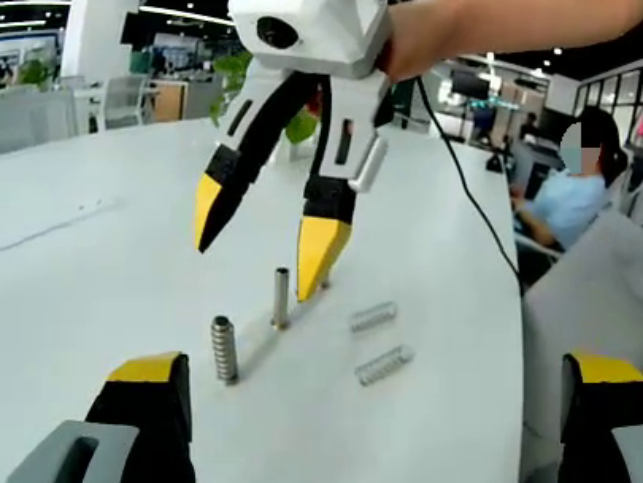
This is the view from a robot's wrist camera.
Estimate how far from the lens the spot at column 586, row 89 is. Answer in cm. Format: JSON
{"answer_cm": 428.8}
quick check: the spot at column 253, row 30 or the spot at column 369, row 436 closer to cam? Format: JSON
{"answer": "spot at column 253, row 30"}
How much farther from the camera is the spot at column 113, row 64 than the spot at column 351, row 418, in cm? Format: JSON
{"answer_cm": 409.9}
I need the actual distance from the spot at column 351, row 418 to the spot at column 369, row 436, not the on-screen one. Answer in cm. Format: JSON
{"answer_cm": 1.9}
